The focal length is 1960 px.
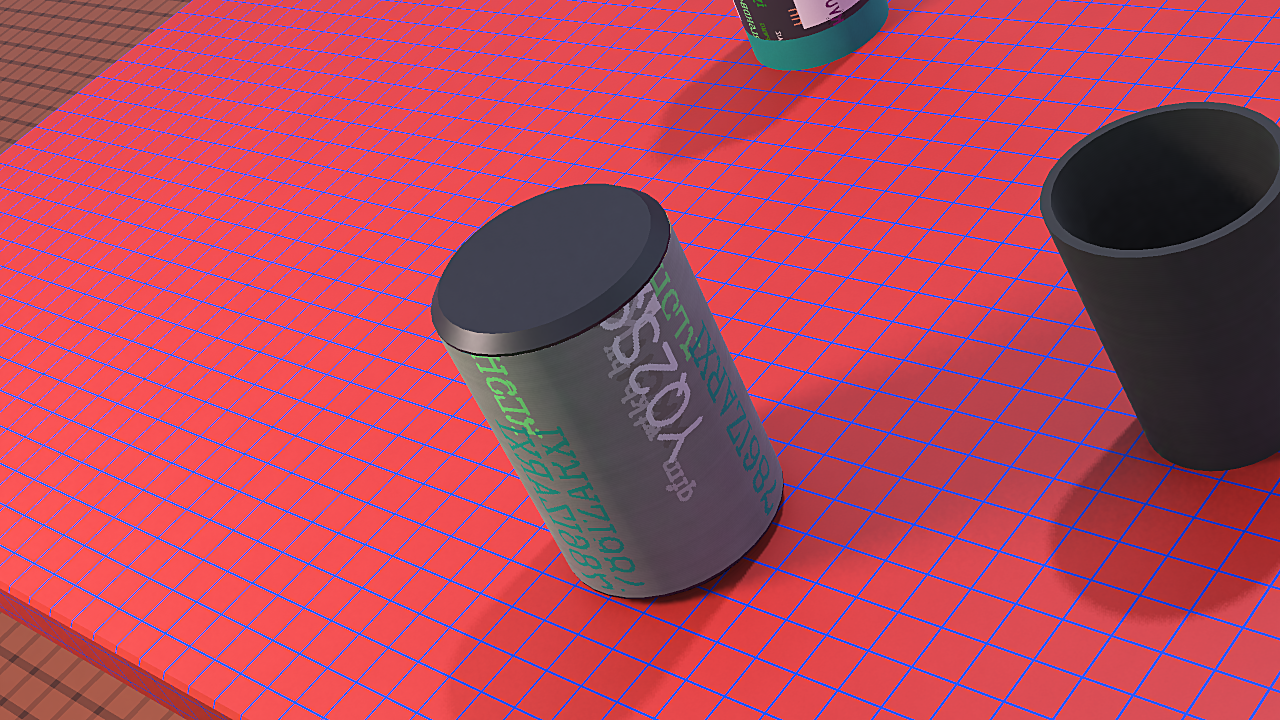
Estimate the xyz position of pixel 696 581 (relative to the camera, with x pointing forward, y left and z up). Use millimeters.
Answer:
(590, -17, -67)

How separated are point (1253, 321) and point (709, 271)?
0.809 ft

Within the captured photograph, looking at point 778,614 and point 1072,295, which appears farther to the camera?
point 1072,295

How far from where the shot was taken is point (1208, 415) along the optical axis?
1.760 feet

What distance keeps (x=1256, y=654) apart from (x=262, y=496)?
36.7 centimetres

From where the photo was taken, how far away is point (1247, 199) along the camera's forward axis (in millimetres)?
542

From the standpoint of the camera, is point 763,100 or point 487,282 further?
point 763,100

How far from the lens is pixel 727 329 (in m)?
0.689

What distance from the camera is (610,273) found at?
21.25 inches

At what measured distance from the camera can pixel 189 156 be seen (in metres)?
0.954

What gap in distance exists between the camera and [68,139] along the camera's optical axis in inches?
40.29

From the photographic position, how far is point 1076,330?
620 mm

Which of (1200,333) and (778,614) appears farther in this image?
(778,614)

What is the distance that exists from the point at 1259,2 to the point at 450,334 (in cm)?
35.0

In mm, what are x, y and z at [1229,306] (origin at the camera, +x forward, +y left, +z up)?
(508, -153, 14)

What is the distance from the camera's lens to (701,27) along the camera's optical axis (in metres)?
0.861

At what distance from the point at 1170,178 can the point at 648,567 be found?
18.8 cm

